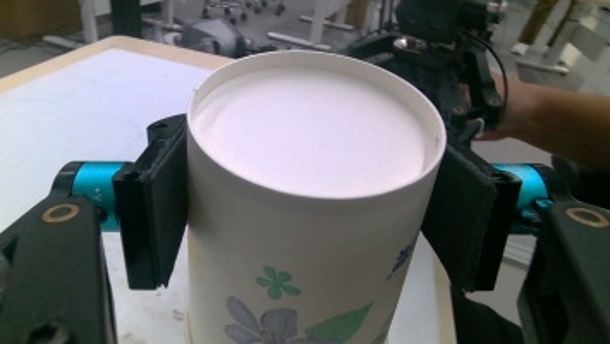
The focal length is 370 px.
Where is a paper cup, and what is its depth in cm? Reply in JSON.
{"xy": [317, 133], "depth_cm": 8.1}
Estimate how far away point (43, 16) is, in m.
2.312
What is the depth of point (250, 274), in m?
0.074
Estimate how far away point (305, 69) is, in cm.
10.1
